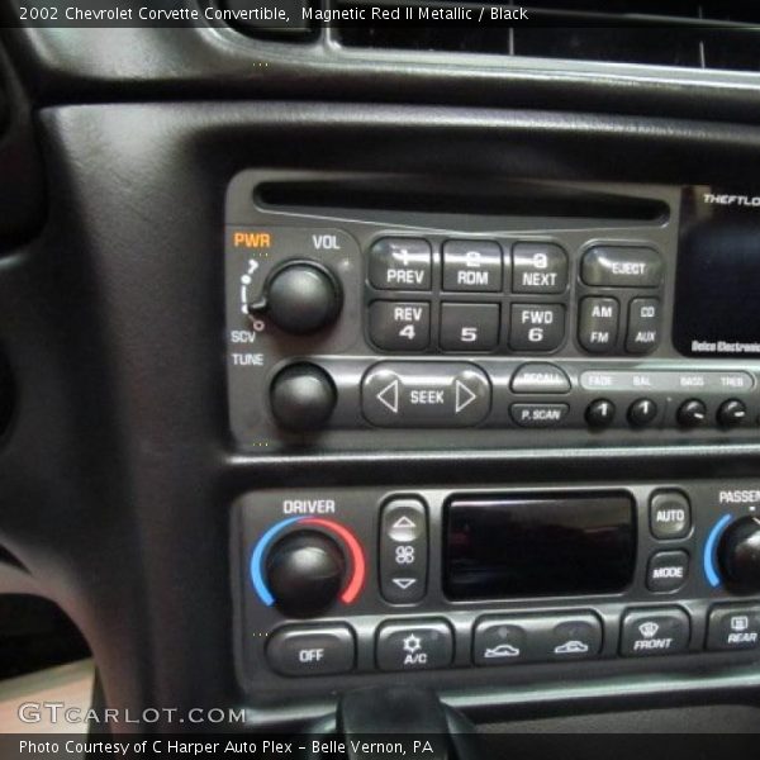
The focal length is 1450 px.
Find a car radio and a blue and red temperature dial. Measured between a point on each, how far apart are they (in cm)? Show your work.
Car radio: at (519, 313), depth ≈ 47.4 cm
Blue and red temperature dial: at (307, 565), depth ≈ 46.8 cm
Offset across the image ≈ 10.7 cm
Depth offset = 47.4 - 46.8 = 0.6 cm
Total distance = √(offset across the image² + depth offset²) = √(10.7² + 0.6²) = 10.7 cm
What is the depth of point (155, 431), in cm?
45.3
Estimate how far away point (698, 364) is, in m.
0.498
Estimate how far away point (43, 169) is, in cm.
44.5
